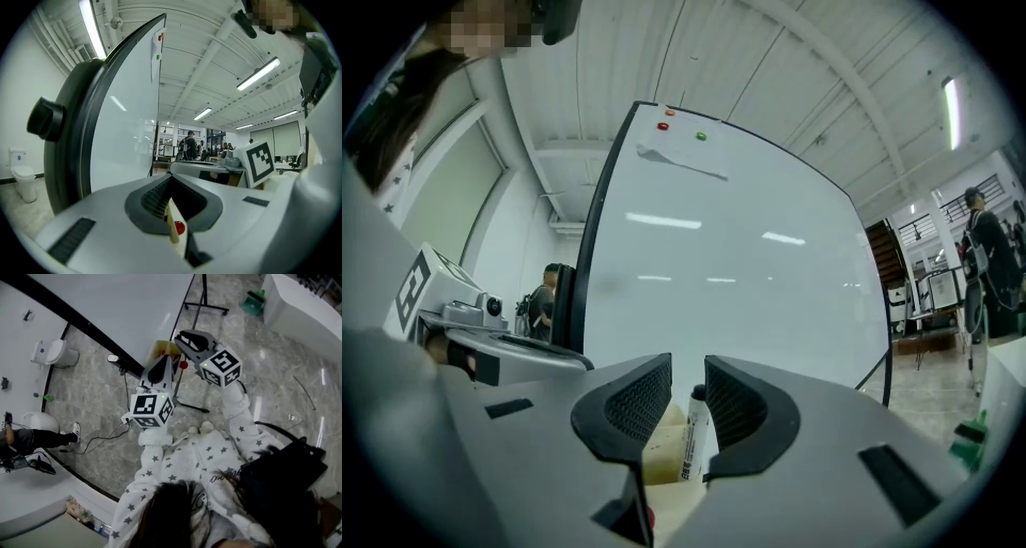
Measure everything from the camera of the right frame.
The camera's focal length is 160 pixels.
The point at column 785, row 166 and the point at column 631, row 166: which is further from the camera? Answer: the point at column 785, row 166
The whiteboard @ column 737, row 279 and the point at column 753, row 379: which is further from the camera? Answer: the whiteboard @ column 737, row 279
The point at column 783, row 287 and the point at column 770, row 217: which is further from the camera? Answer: the point at column 770, row 217
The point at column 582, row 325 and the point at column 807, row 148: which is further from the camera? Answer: the point at column 807, row 148
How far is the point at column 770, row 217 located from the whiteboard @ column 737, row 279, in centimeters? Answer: about 18.4 cm
